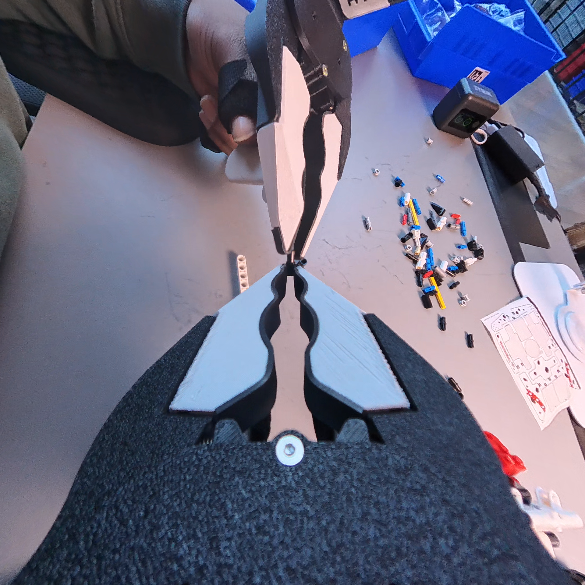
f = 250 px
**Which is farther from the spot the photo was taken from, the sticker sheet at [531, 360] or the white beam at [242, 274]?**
sticker sheet

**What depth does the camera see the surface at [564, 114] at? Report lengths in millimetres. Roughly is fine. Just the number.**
2932

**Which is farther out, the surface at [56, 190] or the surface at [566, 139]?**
surface at [566, 139]

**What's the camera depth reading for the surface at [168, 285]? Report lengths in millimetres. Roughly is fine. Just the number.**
198

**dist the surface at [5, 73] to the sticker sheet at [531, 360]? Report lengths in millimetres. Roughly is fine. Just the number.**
571

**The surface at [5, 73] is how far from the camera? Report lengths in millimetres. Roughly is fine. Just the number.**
174

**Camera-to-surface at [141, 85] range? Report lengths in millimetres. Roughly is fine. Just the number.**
227

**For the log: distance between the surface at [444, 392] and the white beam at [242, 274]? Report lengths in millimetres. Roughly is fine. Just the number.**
176

